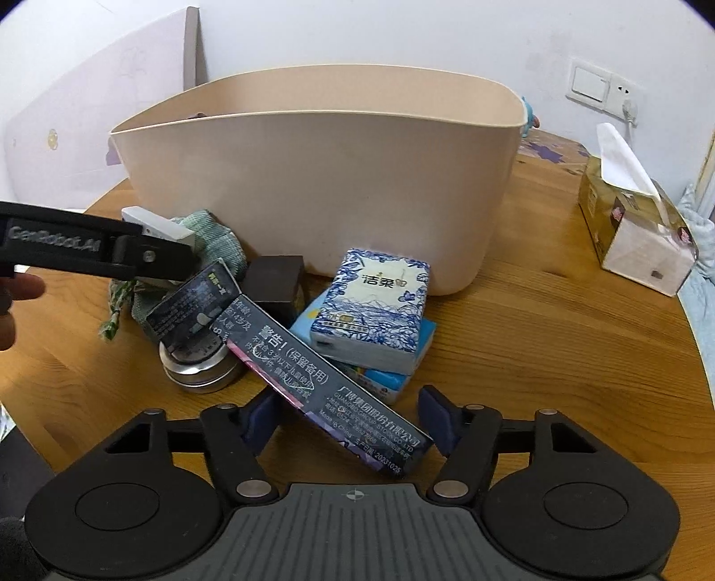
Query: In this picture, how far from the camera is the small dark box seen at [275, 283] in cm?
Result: About 18.3 centimeters.
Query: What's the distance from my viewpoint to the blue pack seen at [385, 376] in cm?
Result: About 15.3 centimeters.
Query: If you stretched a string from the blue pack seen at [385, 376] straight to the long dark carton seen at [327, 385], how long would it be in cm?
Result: About 3.0 centimeters.
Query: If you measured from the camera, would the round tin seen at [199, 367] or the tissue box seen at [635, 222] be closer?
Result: The round tin.
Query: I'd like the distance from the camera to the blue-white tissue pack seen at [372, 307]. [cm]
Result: About 15.3 centimeters.
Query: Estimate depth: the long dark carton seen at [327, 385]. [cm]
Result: About 13.9 centimeters.
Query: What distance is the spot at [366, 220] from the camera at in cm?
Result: About 16.9 centimeters.
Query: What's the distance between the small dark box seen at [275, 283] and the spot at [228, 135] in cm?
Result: About 8.5 centimeters.
